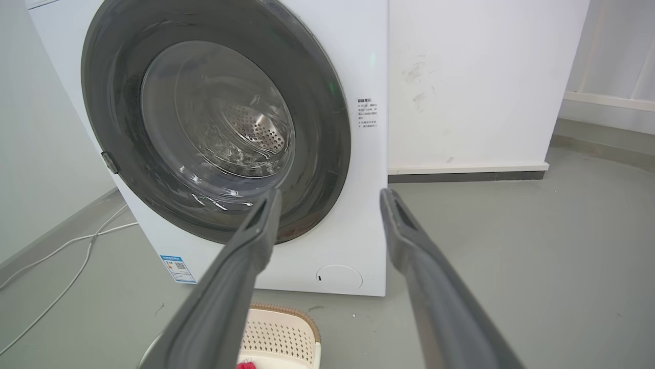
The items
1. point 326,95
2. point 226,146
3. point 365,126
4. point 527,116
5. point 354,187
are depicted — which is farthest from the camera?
point 527,116

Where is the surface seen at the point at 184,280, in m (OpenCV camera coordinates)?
(-0.415, 0.291, 0.739)

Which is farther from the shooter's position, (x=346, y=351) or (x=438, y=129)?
(x=438, y=129)

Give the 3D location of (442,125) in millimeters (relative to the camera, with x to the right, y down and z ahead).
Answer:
(457, -217, 986)

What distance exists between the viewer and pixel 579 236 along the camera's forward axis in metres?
0.757

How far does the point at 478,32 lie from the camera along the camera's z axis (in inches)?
32.20

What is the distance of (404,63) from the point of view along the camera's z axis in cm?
89.8

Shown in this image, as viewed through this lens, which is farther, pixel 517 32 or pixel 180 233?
pixel 517 32

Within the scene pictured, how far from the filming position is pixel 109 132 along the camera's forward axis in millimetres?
472

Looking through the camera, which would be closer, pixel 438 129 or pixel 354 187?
pixel 354 187

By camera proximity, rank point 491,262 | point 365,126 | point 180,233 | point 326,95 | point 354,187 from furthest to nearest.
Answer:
point 491,262 > point 180,233 > point 354,187 > point 365,126 > point 326,95

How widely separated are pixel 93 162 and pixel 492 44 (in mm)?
1751

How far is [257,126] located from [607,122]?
175.7 cm

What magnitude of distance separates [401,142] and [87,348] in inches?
47.04

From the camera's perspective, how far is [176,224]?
22.17 inches

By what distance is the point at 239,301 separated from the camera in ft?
0.237

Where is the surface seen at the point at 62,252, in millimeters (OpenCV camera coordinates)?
(-1079, 295, 992)

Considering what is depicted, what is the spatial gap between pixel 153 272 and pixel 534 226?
1285 millimetres

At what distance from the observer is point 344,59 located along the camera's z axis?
0.369m

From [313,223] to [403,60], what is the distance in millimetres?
716

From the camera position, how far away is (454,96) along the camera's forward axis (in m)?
0.927

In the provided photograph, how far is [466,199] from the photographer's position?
0.985 m

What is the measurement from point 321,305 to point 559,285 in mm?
628
